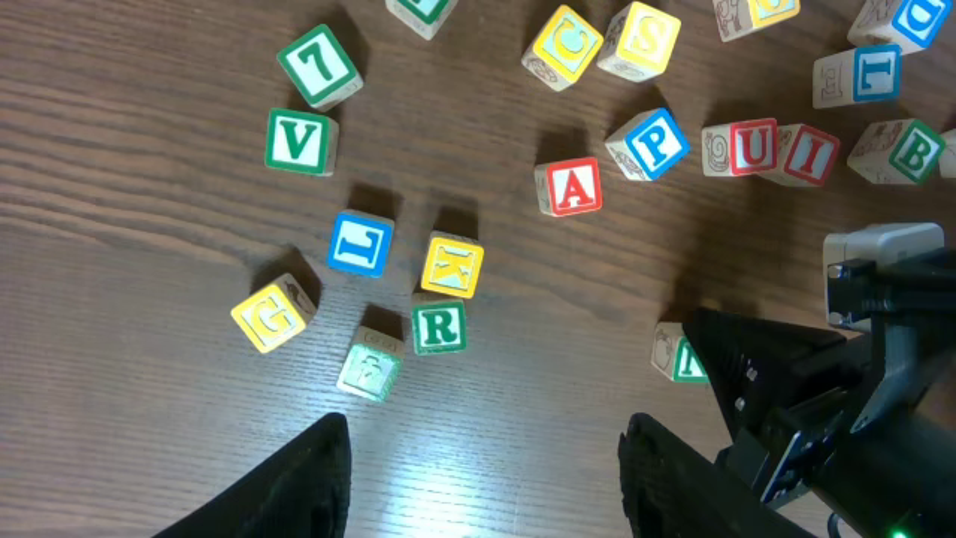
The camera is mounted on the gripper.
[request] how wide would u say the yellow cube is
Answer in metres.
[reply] About 0.031 m.
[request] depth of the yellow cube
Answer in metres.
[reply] Close to 0.271 m.
